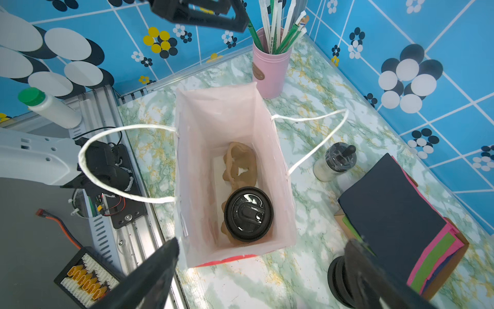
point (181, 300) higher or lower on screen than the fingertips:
lower
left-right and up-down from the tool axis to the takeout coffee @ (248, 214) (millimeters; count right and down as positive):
(-18, 142)
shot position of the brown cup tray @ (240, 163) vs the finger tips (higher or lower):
higher
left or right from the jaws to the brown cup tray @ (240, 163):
left
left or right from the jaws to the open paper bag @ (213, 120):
left
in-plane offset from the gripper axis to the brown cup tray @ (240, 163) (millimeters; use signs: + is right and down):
(-48, 153)
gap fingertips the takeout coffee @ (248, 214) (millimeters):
215
